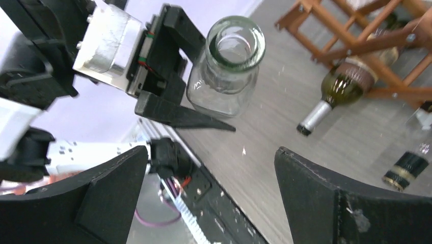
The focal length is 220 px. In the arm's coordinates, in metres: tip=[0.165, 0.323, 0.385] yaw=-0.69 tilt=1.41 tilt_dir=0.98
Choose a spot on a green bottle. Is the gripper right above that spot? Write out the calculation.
Green bottle: at (346, 86)
Spot straight below the gripper: (307, 213)
Gap right in the picture: about 0.123 m
Gap up in the picture: about 0.189 m
Picture right, in the arm's axes = (cos(yaw), sin(yaw)) = (cos(-0.69), sin(-0.69)) = (0.771, -0.637)
Picture up, in the arm's axes = (-sin(yaw), cos(yaw)) = (0.637, 0.771)
Move = gap right * picture right + gap up * picture up = 0.123 * (0.771, -0.637) + 0.189 * (0.637, 0.771) = (0.215, 0.067) m
Goal = tip + move = (0.165, 0.323) + (0.215, 0.067) = (0.380, 0.390) m
Length of the move = sqrt(0.215^2 + 0.067^2) = 0.225 m
Lined up (within 0.02 m)? 0.225 >= 0.02, so no
